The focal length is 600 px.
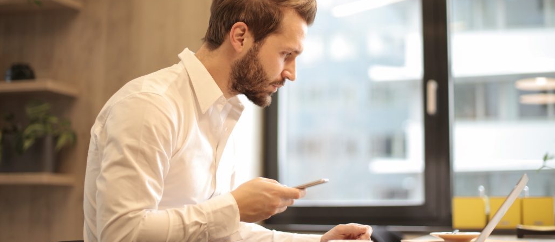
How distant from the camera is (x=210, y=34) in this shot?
1.69 meters

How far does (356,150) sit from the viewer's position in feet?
10.1

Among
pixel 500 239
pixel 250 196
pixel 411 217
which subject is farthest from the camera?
pixel 411 217

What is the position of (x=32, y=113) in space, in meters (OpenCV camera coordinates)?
(-1.24, -0.04, 3.05)

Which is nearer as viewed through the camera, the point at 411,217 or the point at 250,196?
the point at 250,196

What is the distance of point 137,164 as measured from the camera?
4.05 ft

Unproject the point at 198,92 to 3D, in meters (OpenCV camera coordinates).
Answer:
(-0.20, -0.07, 1.53)

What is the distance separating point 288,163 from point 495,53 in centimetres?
118

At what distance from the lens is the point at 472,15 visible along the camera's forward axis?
294 centimetres

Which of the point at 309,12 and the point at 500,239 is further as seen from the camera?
the point at 500,239

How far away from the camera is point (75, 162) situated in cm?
314

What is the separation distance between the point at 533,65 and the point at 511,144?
385 millimetres

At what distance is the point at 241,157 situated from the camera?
2.96 meters

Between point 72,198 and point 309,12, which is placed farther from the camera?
point 72,198

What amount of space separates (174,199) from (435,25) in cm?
196

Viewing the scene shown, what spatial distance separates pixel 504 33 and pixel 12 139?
2.49 m

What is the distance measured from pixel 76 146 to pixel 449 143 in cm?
189

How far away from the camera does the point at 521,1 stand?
2856 millimetres

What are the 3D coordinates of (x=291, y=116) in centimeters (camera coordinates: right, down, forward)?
(8, -3, 323)

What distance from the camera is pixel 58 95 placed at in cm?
320

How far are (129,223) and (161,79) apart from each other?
0.41 m

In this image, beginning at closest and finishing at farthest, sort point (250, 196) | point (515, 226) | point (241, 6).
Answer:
point (250, 196) < point (241, 6) < point (515, 226)

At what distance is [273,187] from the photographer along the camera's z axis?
1241 millimetres
